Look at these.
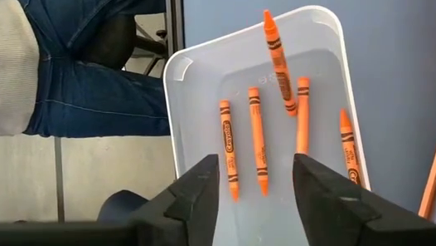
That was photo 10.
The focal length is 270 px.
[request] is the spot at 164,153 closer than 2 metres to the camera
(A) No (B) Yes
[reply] B
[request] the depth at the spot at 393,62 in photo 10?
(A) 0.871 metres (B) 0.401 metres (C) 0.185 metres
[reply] C
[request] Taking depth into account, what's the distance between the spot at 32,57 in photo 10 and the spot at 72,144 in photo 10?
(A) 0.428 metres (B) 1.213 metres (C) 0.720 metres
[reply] B
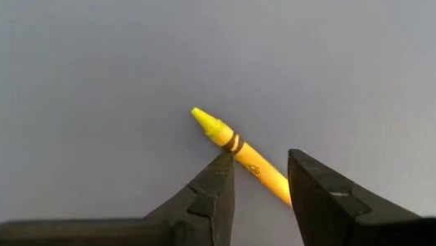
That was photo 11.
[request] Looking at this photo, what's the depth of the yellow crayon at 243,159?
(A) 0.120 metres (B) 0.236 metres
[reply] A
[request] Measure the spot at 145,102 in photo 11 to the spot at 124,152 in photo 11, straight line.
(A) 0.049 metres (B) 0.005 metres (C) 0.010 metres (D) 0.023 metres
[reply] D
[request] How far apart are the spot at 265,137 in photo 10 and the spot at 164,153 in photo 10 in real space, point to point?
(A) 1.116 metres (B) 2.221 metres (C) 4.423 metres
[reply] A
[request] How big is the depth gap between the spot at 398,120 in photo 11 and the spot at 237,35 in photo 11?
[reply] 0.022 metres
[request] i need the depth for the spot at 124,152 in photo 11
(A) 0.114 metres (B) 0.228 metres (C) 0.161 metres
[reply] A
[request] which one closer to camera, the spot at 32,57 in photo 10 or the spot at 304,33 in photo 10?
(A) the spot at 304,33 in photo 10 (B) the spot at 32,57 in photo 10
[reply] A
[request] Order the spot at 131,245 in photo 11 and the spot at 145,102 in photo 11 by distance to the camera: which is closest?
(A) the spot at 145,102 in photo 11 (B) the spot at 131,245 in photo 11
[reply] B
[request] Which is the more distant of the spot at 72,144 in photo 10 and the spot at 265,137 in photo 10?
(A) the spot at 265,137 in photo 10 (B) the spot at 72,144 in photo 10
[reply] B
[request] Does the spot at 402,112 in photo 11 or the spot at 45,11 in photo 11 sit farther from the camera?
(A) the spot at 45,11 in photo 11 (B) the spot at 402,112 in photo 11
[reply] B
